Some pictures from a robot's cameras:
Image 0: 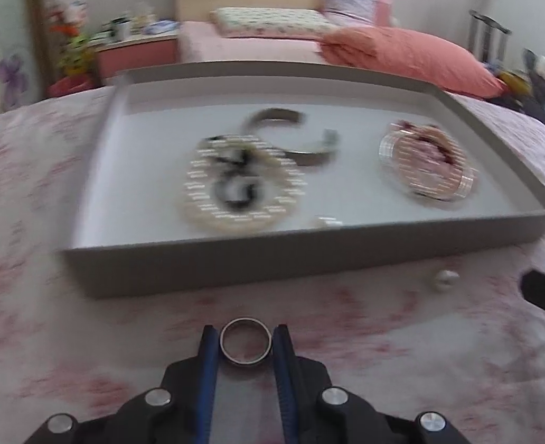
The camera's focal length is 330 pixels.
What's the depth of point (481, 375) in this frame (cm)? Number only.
12.0
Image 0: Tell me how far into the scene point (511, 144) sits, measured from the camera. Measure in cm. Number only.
32.5
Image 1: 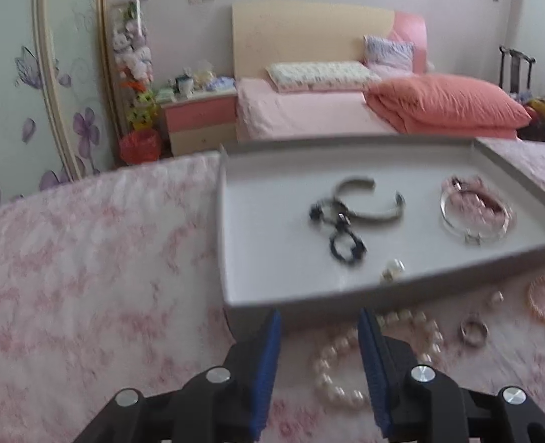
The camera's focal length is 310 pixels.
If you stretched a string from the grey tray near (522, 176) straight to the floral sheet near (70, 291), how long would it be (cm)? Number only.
46.7
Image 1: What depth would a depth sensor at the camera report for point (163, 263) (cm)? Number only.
22.9
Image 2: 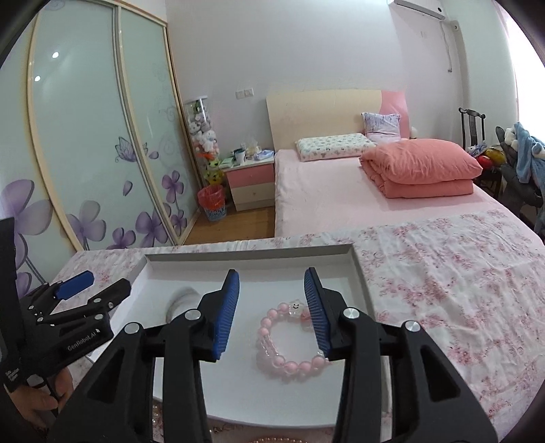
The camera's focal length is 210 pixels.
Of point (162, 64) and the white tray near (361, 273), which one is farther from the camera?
point (162, 64)
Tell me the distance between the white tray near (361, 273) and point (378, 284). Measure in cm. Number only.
4.2
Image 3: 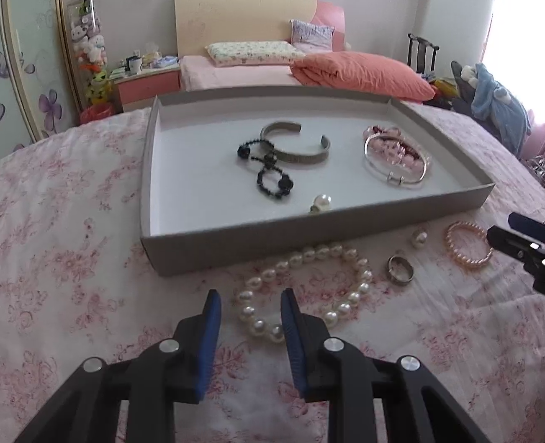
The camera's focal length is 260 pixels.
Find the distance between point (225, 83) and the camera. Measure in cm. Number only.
121.4
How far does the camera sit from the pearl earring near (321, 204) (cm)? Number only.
17.6
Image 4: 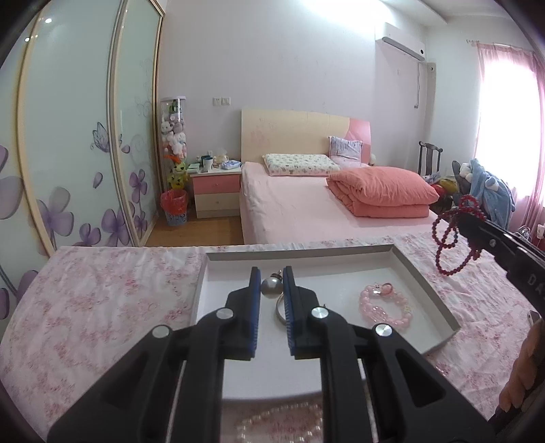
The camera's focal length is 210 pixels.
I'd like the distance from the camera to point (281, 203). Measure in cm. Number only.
128.3
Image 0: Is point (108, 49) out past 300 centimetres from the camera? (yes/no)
no
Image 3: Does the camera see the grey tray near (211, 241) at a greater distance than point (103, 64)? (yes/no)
no
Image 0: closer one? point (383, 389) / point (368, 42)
point (383, 389)
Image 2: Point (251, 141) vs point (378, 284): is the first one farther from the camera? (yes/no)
yes
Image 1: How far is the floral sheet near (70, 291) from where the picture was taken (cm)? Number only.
20.8
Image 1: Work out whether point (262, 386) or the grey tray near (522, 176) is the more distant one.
grey tray near (522, 176)
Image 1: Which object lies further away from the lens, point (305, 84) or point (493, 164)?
point (305, 84)
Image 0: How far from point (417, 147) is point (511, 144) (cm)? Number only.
22.4
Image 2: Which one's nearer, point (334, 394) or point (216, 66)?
point (334, 394)
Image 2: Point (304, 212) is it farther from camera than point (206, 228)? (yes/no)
no
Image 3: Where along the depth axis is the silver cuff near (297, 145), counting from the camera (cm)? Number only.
24.2
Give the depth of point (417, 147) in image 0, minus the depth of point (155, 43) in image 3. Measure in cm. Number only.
-126.5
